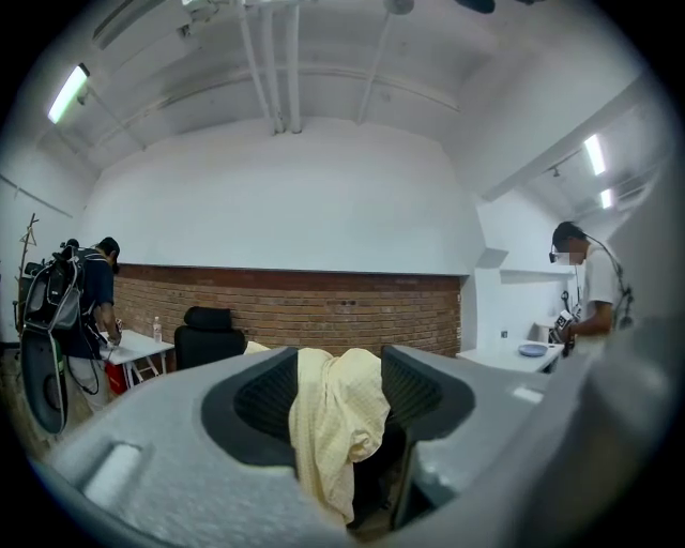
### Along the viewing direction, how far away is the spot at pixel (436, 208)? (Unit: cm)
133.5 cm.

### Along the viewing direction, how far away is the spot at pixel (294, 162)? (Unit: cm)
120.2 cm.

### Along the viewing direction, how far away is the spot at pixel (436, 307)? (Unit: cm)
131.2 cm.

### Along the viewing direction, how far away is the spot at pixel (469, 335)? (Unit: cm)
120.3 cm.

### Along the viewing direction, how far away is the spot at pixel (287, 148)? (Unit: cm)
121.7 cm.

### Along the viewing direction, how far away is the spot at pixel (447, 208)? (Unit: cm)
136.2 cm.

